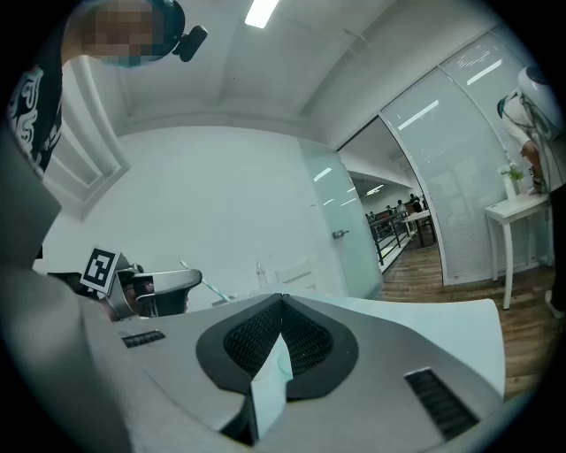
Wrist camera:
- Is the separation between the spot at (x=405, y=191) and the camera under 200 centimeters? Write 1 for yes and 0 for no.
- 0
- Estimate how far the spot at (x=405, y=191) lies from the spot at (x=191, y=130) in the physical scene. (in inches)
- 197.0 inches
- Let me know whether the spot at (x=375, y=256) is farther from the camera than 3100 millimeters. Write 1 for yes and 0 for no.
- 0
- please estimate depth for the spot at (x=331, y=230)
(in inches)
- 55.3 inches
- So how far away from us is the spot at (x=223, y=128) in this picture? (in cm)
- 123.6 centimeters
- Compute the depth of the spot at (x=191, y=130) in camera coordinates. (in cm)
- 107.1 centimeters
